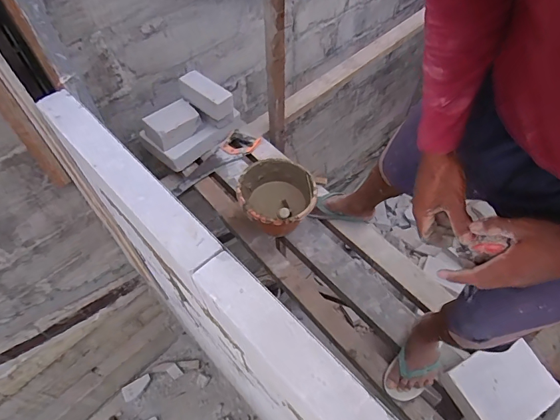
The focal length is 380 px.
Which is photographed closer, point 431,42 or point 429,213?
point 431,42

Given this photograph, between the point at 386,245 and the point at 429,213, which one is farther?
the point at 386,245

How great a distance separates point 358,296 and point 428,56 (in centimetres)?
88.3

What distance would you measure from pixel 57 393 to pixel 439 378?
223.6 centimetres

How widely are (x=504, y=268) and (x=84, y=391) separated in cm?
274.1

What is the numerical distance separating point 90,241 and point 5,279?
32.8cm

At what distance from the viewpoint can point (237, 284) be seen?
638 mm

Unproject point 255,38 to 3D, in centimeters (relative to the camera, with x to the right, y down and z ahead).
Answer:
(-10.5, -77.2, 175.0)

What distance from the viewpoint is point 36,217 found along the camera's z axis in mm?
1495

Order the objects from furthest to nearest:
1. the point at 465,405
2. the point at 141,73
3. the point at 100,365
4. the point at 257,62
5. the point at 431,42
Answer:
the point at 100,365
the point at 257,62
the point at 141,73
the point at 465,405
the point at 431,42

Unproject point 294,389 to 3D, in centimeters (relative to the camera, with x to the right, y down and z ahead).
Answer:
(2.3, 26.7, 56.1)

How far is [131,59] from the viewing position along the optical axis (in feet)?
4.517

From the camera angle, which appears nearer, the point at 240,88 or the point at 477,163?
the point at 477,163

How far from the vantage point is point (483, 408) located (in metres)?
0.963

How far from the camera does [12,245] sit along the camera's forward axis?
1487 mm

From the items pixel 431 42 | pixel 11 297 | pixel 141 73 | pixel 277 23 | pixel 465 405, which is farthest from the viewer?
pixel 11 297

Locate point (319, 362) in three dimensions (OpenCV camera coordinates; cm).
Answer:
(6.1, 23.0, 56.8)

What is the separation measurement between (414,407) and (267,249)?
638mm

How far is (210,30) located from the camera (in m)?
1.537

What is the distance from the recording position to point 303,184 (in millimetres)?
1319

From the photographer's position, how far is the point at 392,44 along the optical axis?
2.060m

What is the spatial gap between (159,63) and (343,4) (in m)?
1.134

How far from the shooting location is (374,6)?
226.8cm
